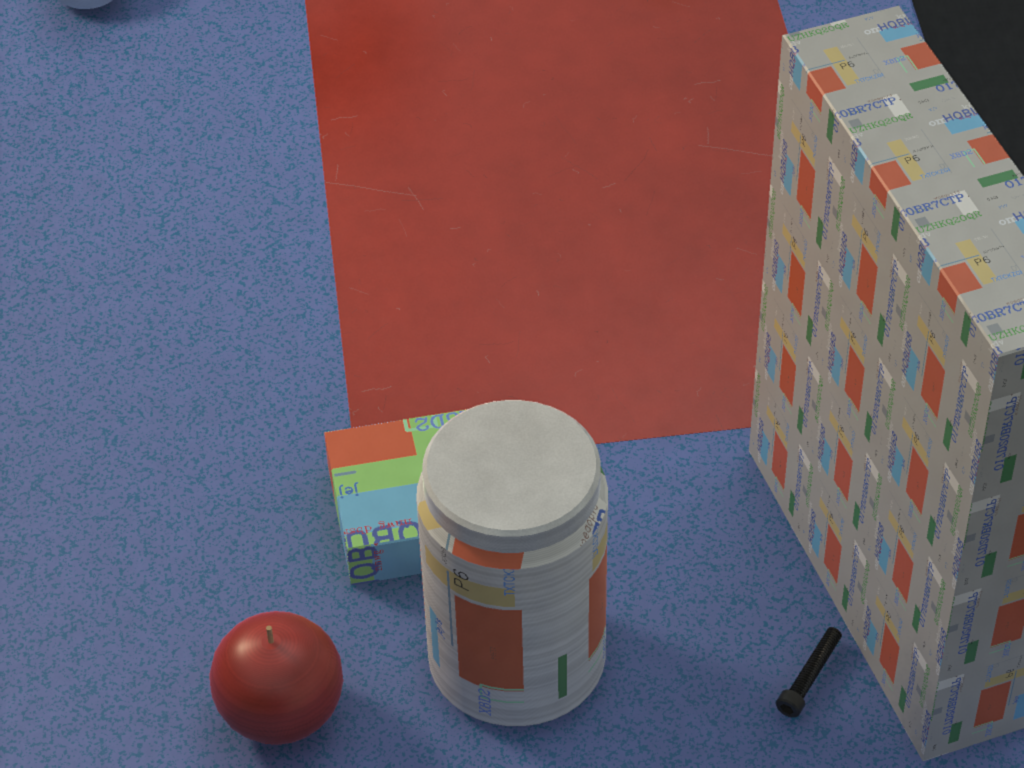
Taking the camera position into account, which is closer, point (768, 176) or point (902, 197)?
point (902, 197)

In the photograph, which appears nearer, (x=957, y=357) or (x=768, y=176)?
(x=957, y=357)

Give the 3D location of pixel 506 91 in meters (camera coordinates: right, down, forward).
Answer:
(-0.003, -0.170, 1.440)

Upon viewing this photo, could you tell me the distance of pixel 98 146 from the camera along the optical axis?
4.644 feet

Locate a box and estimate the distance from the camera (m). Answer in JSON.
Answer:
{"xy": [899, 370], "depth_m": 1.026}

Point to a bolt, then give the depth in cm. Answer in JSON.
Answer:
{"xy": [808, 675], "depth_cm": 115.0}

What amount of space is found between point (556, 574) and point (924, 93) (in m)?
0.254

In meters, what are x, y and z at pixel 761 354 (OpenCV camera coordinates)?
(0.120, -0.014, 1.193)

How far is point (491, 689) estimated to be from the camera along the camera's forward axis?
1119 millimetres

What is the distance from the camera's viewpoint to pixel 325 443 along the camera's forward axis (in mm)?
1235

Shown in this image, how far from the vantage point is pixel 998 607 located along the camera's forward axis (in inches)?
41.51

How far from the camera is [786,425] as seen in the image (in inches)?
46.66

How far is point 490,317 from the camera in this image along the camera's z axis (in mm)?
1319

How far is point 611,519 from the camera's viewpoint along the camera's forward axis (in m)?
1.226

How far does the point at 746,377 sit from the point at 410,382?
174 mm

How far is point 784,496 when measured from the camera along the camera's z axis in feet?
3.994

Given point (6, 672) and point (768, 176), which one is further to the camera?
point (768, 176)

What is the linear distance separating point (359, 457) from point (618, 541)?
13.3 centimetres

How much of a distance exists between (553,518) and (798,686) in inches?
6.87
